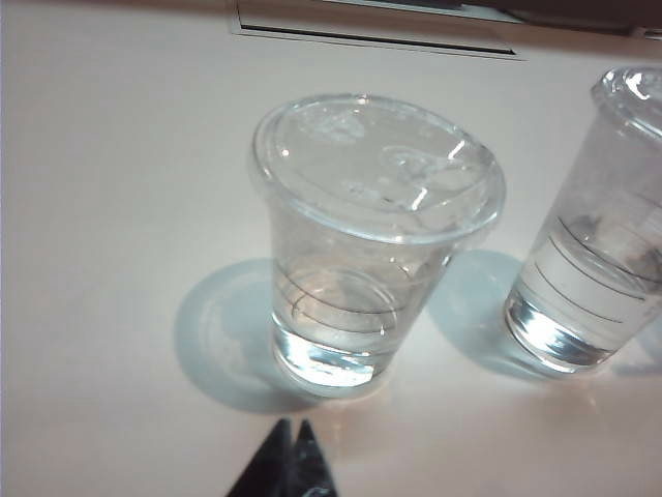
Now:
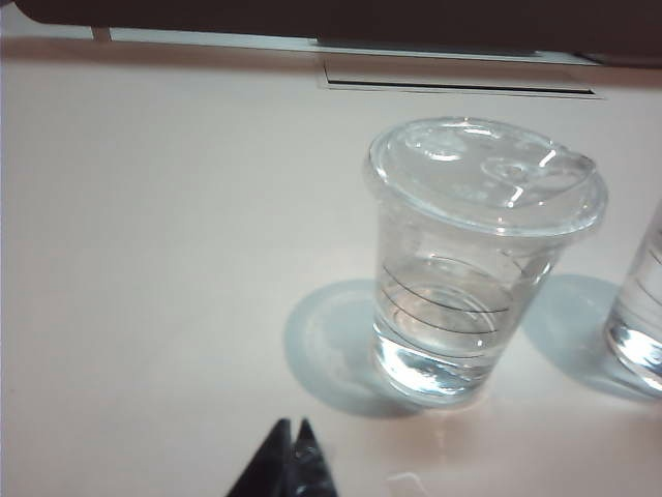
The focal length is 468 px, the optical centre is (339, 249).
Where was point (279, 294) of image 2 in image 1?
[173, 278]
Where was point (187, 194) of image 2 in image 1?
[67, 157]
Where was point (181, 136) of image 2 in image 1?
[62, 85]
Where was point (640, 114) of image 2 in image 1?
[555, 78]
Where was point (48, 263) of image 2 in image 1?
out of view
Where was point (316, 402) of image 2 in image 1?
[207, 400]
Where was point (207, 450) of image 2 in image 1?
[81, 465]
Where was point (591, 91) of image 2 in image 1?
[512, 51]
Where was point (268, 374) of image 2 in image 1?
[155, 372]
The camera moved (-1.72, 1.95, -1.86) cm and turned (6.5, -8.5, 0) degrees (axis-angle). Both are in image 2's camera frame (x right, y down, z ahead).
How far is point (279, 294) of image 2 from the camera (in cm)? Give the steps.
Same point in image 1: (173, 278)
Lens distortion: small
Without the rotation = (173, 278) rotated by (-6.5, 8.5, 0) degrees = (246, 330)
Parallax in y = 330 - 294 = 36 px
Pixels from centre = 330 - 249 = 81 px
Depth = (focal length * move down - pixels from centre * move ahead) / parallax = (468 * 1.95 - 81 * (-1.86)) / 36 = (912.6 - (-150.66)) / 36 = 1063.26 / 36 = 29.5 cm
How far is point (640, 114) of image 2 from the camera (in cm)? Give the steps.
Same point in image 1: (555, 78)
Lens distortion: small
Without the rotation = (555, 78) rotated by (-6.5, 8.5, 0) degrees = (636, 125)
Parallax in y = 125 - 114 = 11 px
Pixels from centre = 125 - 249 = -124 px
Depth = (focal length * move down - pixels from centre * move ahead) / parallax = (468 * 1.95 - (-124) * (-1.86)) / 11 = (912.6 - 230.64) / 11 = 681.96 / 11 = 62.0 cm
